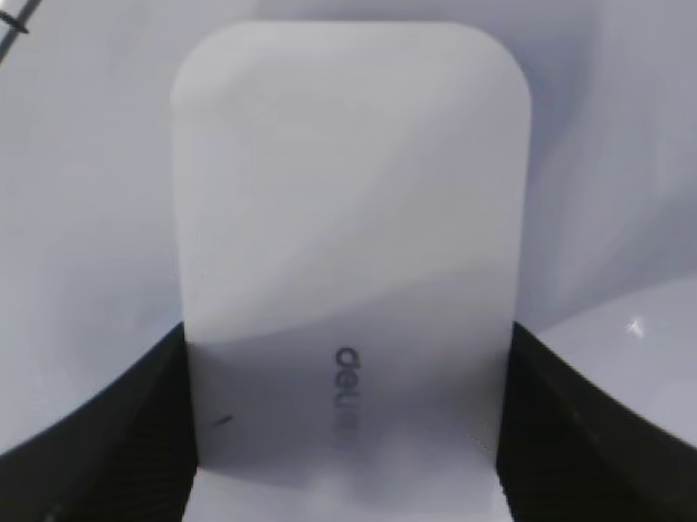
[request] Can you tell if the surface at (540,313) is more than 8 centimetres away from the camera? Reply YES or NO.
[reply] YES
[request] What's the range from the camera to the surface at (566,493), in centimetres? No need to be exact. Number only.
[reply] 8
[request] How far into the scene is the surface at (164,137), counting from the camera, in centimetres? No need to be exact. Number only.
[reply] 12
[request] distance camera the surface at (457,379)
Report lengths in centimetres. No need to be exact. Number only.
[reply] 10
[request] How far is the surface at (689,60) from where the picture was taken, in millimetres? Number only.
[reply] 108
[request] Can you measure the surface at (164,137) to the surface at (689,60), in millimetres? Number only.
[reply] 109
